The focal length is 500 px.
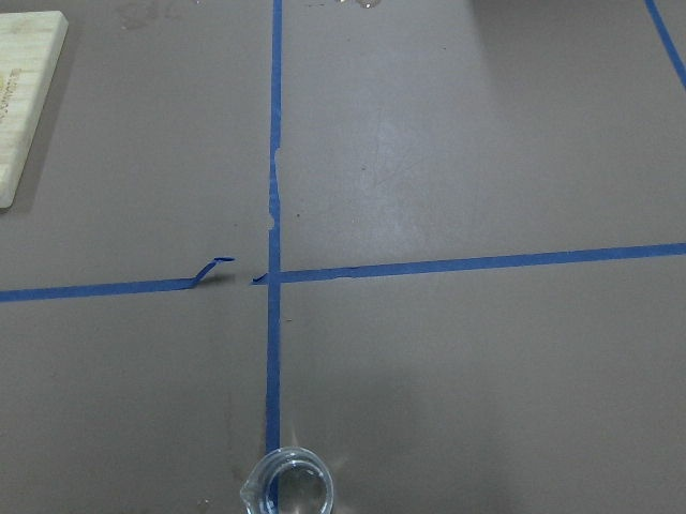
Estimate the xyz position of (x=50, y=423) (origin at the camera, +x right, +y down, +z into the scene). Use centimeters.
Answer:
(-21.3, 12.3, 36.0)

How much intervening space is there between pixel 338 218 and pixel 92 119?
0.267 metres

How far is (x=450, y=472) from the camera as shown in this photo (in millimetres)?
338

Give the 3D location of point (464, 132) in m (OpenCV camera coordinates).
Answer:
(0.112, -0.115, 0.462)

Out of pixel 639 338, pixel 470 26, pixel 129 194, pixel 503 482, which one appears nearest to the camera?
pixel 503 482

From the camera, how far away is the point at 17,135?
45.6 cm

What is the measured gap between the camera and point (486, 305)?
0.388m

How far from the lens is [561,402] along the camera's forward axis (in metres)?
0.355

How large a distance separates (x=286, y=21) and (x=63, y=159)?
267 mm

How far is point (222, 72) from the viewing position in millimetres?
505

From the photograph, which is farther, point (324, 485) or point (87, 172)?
point (87, 172)

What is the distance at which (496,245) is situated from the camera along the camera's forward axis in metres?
0.410

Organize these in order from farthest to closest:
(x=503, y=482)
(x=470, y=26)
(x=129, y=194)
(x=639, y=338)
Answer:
1. (x=470, y=26)
2. (x=129, y=194)
3. (x=639, y=338)
4. (x=503, y=482)

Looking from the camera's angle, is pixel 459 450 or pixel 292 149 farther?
pixel 292 149

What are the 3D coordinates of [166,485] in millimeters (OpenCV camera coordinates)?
(-122, 158, 339)

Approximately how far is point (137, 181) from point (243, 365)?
0.202 metres

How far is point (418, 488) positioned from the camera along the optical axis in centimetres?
33.4

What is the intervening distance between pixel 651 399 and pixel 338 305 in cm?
23.7

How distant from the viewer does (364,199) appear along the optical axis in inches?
17.08

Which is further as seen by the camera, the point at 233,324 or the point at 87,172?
the point at 87,172

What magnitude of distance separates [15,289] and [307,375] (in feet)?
0.832

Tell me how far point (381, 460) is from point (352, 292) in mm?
126

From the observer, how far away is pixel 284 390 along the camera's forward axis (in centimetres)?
36.5
